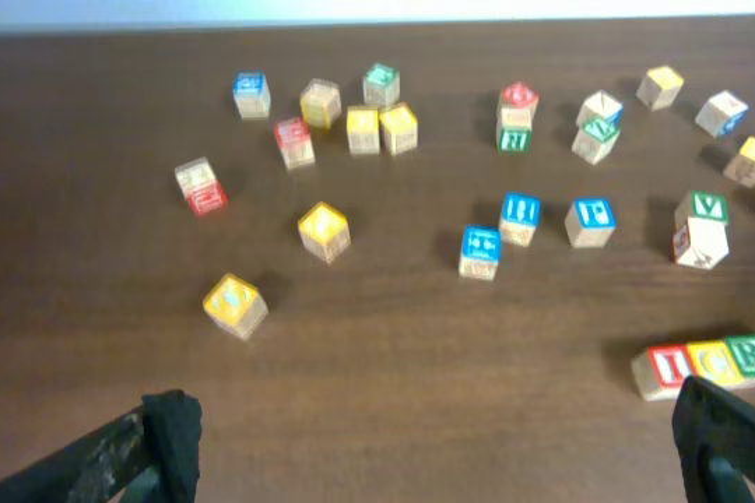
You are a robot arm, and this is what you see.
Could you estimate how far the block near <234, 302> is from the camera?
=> 341 mm
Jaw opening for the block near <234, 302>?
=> 43 mm
